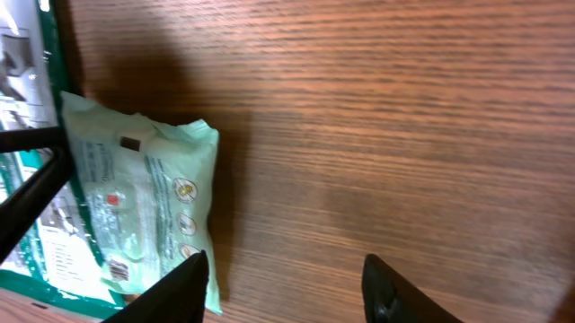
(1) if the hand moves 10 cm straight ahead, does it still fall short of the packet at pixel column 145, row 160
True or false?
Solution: False
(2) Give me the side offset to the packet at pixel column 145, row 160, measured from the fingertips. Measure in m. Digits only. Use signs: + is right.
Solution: -0.066
